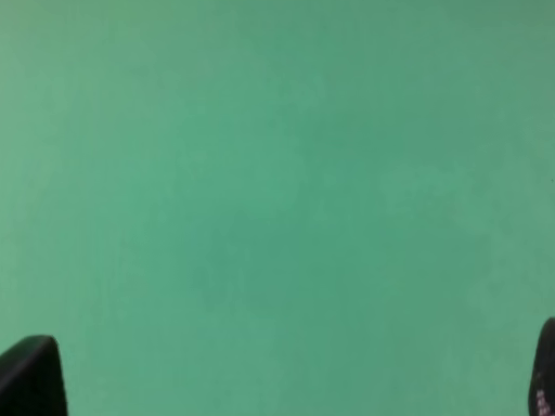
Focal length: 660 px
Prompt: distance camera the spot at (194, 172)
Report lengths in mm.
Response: 421

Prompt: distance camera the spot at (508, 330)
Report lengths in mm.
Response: 371

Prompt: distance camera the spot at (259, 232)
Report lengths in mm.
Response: 399

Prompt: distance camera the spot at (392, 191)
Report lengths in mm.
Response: 419

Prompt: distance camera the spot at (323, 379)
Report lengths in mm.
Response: 352

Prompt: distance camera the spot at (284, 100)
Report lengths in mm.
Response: 457

